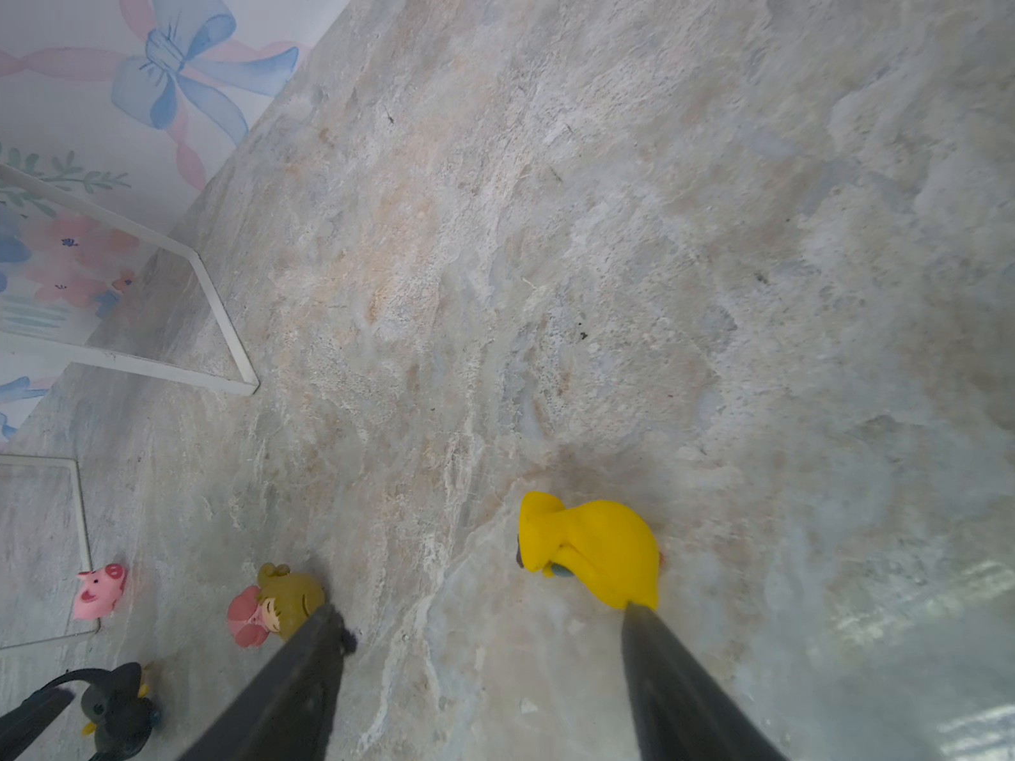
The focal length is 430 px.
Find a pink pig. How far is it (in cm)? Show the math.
Position in the image: (99, 595)
Edge pixels: (96, 618), (103, 568)
Apparent size = √((103 − 96)² + (618 − 568)²) = 50 px
True size ≈ 4.6 cm
Distance = focal length × true size / apparent size = 430 × 4.6 / 50 = 39.6 cm
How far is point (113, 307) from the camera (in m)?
0.532
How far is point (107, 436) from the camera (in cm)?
47.3
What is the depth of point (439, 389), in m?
0.259
